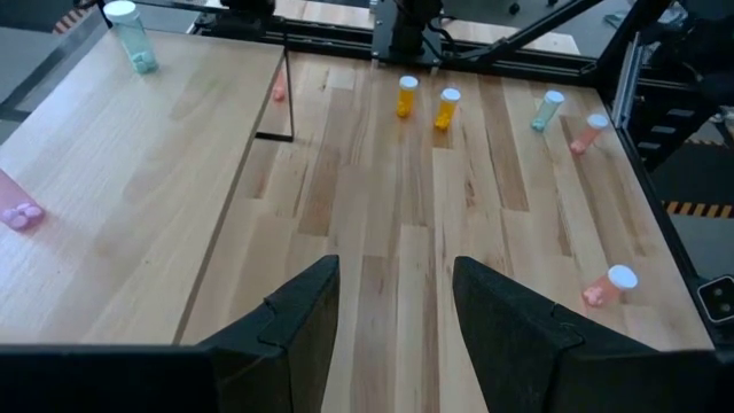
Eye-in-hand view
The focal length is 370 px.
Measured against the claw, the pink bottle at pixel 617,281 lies right.
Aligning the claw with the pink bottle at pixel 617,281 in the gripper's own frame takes 25.2 cm right and 14.9 cm down.
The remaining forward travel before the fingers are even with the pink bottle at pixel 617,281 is 24.5 cm.
